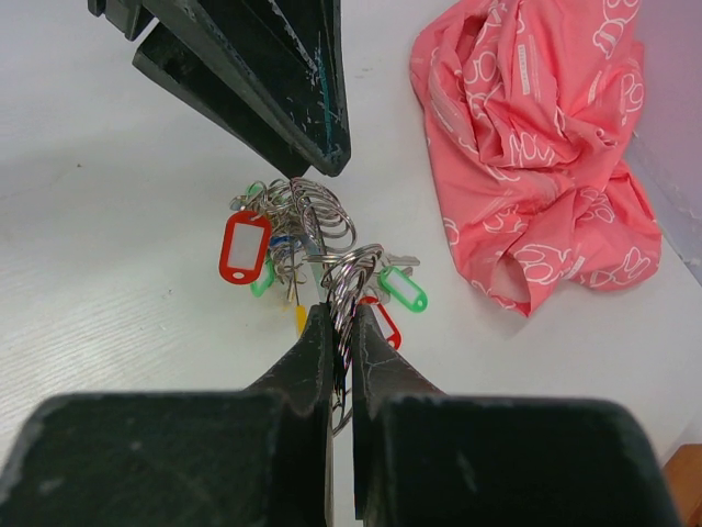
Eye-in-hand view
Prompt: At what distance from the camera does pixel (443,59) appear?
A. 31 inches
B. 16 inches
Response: B. 16 inches

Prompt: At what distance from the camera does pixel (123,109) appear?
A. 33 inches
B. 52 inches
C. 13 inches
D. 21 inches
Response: C. 13 inches

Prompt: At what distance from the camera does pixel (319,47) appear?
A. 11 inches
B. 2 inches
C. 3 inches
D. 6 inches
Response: D. 6 inches

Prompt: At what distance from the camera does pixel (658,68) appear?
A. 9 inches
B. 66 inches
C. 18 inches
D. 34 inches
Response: C. 18 inches

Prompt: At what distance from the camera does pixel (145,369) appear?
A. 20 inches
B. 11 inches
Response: B. 11 inches

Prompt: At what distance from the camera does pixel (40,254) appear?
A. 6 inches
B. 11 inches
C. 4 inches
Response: B. 11 inches

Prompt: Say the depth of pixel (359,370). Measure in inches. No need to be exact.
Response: 3 inches

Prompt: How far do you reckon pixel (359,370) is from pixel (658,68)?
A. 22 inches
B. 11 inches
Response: A. 22 inches

